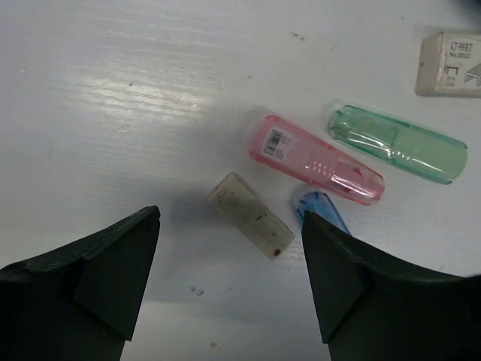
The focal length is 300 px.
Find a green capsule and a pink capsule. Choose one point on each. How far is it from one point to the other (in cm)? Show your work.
Green capsule: pixel (397, 144), depth ~ 16.6 cm
Pink capsule: pixel (316, 159), depth ~ 16.2 cm
Difference in the image plane ~ 4.9 cm
Depth difference = 16.6 - 16.2 = 0.4 cm
Straight-line distance = sqrt(difference in the image plane**2 + depth difference**2) = sqrt(4.9**2 + 0.4**2) = 4.9 cm
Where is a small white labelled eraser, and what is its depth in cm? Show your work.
Position in the image: (458, 63)
Edges: (448, 96), (451, 32)
Apparent size = sqrt((451 - 448)**2 + (96 - 32)**2) = 64 px
Actual size ~ 3.3 cm
Distance = focal length * actual size / apparent size = 300 * 3.3 / 64 = 15.5 cm
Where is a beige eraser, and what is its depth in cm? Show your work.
Position in the image: (249, 215)
Edges: (219, 183), (285, 249)
Apparent size = sqrt((285 - 219)**2 + (249 - 183)**2) = 93 px
Actual size ~ 5.4 cm
Distance = focal length * actual size / apparent size = 300 * 5.4 / 93 = 17.4 cm
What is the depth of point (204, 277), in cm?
18.1
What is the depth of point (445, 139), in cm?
16.9
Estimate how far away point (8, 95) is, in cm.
15.1
